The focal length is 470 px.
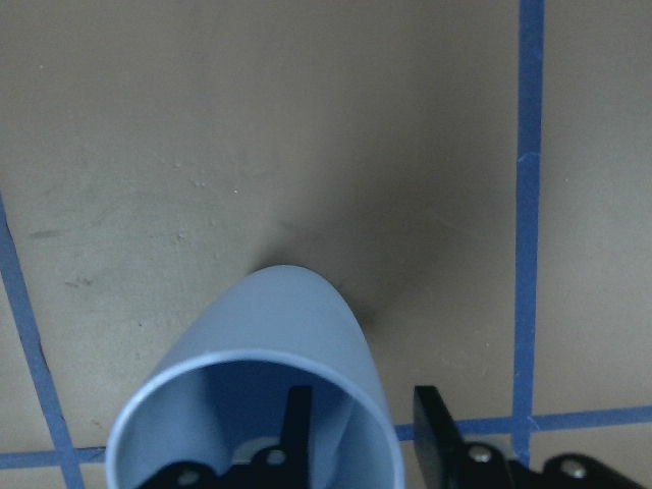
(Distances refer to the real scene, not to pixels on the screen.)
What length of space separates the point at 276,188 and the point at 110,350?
11.5cm

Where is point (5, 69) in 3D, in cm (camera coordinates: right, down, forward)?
(-13.3, -7.2, 19.4)

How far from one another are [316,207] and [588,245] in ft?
0.41

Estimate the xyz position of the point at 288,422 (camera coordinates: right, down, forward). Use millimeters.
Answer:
(-10, 46, 122)

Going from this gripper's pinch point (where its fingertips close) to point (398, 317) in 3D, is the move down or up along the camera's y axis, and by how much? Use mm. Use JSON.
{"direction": "up", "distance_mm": 23}

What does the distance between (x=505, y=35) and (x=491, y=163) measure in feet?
0.17

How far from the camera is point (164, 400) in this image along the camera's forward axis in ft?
0.50

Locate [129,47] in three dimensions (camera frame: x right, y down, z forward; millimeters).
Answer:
(-80, -80, 191)

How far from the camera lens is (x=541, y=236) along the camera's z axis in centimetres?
21.4

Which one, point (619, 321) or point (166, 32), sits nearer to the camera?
point (166, 32)

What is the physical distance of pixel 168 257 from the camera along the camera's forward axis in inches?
8.51

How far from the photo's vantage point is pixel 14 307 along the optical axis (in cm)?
22.3

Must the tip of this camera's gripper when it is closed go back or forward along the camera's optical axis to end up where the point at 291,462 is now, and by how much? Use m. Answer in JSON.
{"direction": "back", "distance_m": 0.051}

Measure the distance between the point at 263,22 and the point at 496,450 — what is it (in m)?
0.17

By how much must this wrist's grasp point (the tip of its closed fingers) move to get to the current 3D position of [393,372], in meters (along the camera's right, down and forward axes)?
(0.020, 0.005, 0.072)

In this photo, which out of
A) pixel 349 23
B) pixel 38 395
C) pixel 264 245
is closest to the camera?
pixel 349 23

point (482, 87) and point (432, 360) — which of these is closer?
point (482, 87)

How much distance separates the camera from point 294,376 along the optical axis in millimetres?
220

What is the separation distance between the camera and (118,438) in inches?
4.70

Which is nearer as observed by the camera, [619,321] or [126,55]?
[126,55]

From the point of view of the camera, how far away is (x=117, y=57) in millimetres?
193

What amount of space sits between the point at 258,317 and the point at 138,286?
0.11m

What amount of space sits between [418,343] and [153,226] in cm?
13.5

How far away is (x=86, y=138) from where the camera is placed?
0.20 meters

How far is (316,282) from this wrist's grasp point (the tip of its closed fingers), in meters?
0.06

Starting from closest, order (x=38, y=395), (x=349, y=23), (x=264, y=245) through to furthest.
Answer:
(x=349, y=23), (x=264, y=245), (x=38, y=395)

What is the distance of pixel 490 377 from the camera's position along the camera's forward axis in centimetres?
23.4
